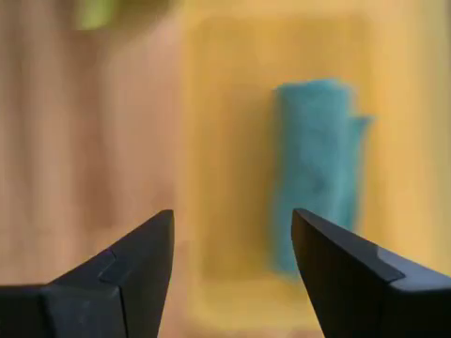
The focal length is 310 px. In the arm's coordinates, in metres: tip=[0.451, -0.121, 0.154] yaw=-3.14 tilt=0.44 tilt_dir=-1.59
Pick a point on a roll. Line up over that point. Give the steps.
Roll: at (314, 169)
Spot straight below the gripper: (214, 206)
Offset right in the picture ≈ 0.074 m
Offset up in the picture ≈ 0.029 m
Picture right, in the arm's axes = (cos(yaw), sin(yaw)) = (cos(-3.14), sin(-3.14)) = (-1.000, -0.002)
Picture up, in the arm's axes = (-sin(yaw), cos(yaw)) = (0.002, -1.000)
Move = offset right × picture right + offset up × picture up = 0.074 × (-1.000, -0.002) + 0.029 × (0.002, -1.000) = (-0.074, -0.029) m
New position = tip + move = (0.451, -0.121) + (-0.074, -0.029) = (0.377, -0.150) m
Distance to move = √((-0.074)² + (-0.029)²) = 0.079 m
Lined up already (within 0.02 m)? 0.079 ≥ 0.02, so no
